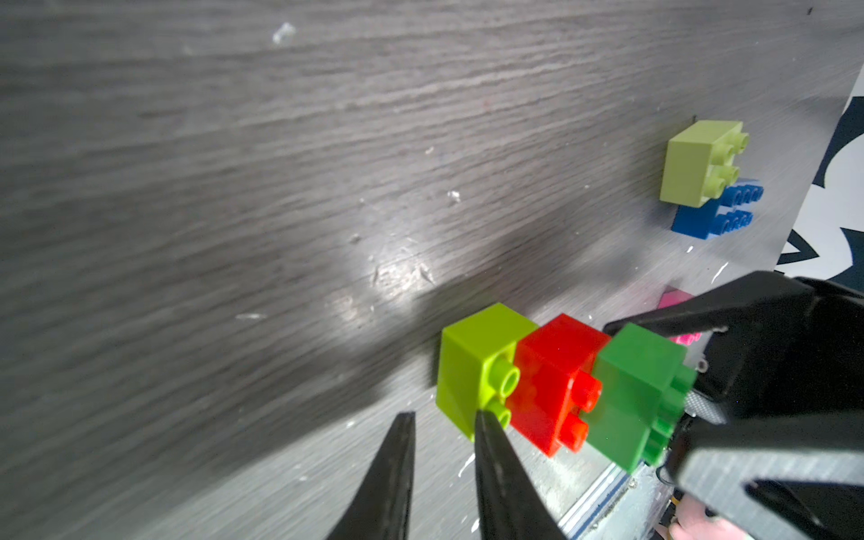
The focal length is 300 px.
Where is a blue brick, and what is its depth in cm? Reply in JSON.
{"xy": [715, 210], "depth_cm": 16.9}
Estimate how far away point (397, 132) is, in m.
0.075
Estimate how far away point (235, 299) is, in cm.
6.8
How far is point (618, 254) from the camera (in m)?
0.161
